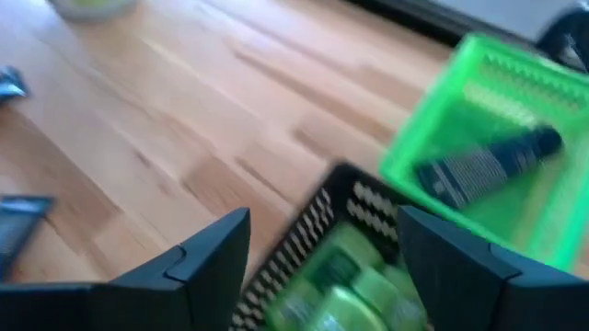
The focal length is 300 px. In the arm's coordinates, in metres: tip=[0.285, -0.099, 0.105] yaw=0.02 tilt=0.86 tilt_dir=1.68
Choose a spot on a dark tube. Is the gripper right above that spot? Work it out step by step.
Dark tube: pixel (484, 165)
Going straight down, the gripper lands at: (331, 261)
Error right in the picture ≈ 0.115 m
Error up in the picture ≈ 0.067 m
Picture right, in the arm's axes = (cos(yaw), sin(yaw)) = (cos(0.02), sin(0.02)) = (1.000, 0.020)
Picture up, in the arm's axes = (-sin(yaw), cos(yaw)) = (-0.020, 1.000)
Move = error right × picture right + error up × picture up = 0.115 × (1.000, 0.020) + 0.067 × (-0.020, 1.000) = (0.114, 0.069) m
Goal = tip + move = (0.285, -0.099) + (0.114, 0.069) = (0.399, -0.030) m
Distance to move = √(0.114² + 0.069²) = 0.133 m
Lined up (within 0.02 m)? 0.133 ≥ 0.02, so no
